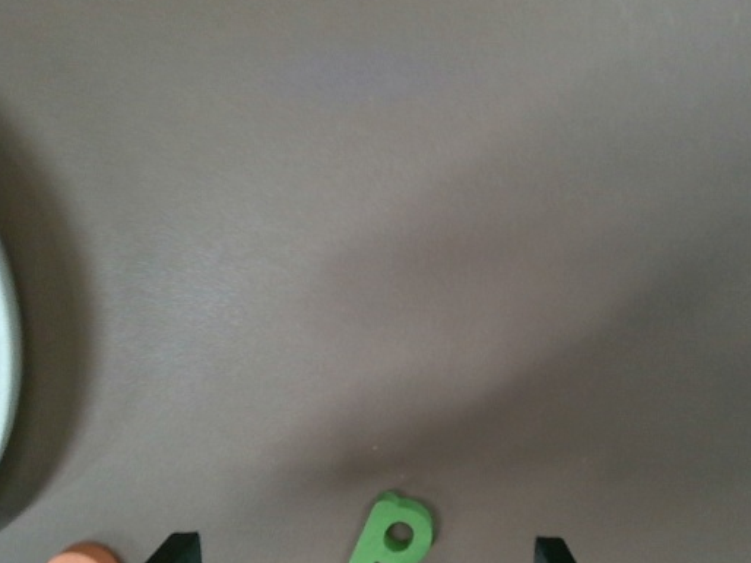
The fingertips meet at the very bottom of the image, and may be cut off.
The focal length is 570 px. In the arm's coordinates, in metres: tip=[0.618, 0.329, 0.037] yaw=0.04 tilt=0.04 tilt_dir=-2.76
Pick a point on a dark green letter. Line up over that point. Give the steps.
Dark green letter: at (390, 531)
Where the gripper would land: (381, 500)
Gap right in the image: about 0.002 m
Gap up in the image: about -0.015 m
Image right, in the arm's axes = (cos(yaw), sin(yaw)) = (cos(0.04), sin(0.04)) = (0.999, 0.040)
Image up, in the arm's axes = (-sin(yaw), cos(yaw)) = (-0.040, 0.999)
Move = gap right * image right + gap up * image up = 0.002 * (0.999, 0.040) + (-0.015) * (-0.040, 0.999) = (0.003, -0.015) m
New position = tip + move = (0.618, 0.329) + (0.003, -0.015) = (0.621, 0.314) m
Length of the move = sqrt(0.003^2 + (-0.015)^2) = 0.015 m
Lined up already (within 0.02 m)? 0.015 < 0.02, so yes
